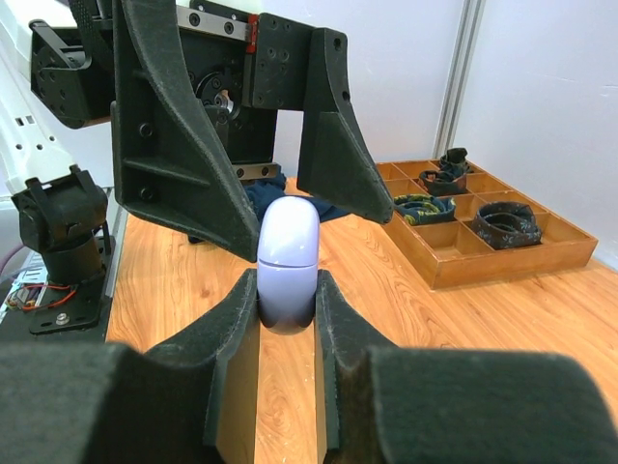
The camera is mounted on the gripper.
z offset pixel (343, 93) from the glossy lilac oval plastic case at (288, 257) - 4.3 inches
pixel (493, 300) distance from lens - 19.5 inches
range to pixel (153, 116) - 6.7 inches
